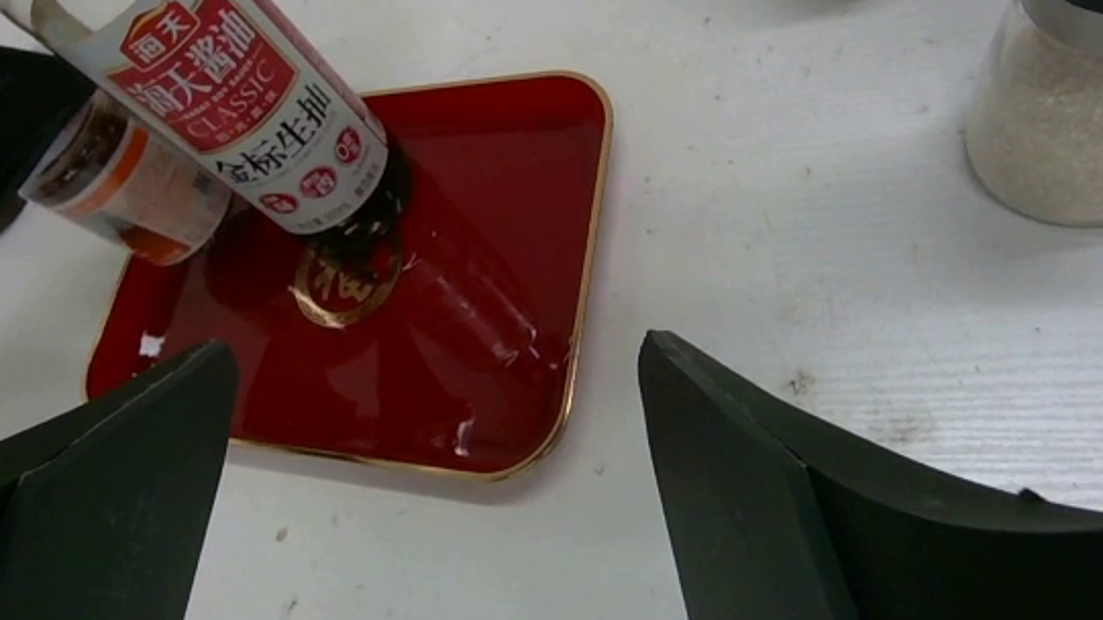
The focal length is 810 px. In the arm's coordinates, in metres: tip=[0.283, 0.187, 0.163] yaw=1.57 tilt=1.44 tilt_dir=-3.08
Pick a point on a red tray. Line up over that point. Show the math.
Red tray: pixel (433, 366)
Spot straight below the gripper: (640, 517)
Offset right in the image ≈ -0.073 m
Offset up in the image ≈ 0.065 m
Image right, in the arm's axes = (cos(yaw), sin(yaw)) = (cos(1.57), sin(1.57)) = (0.001, 1.000)
Image up, in the arm's axes = (-sin(yaw), cos(yaw)) = (-1.000, 0.001)
Move = offset right * image right + offset up * image up = -0.073 * (0.001, 1.000) + 0.065 * (-1.000, 0.001) = (-0.065, -0.073) m
New position = tip + move = (0.283, 0.187) + (-0.065, -0.073) = (0.218, 0.114) m
Length of the move = sqrt((-0.065)^2 + (-0.073)^2) = 0.098 m
Lined up before moving (within 0.02 m)? 0.098 >= 0.02, so no
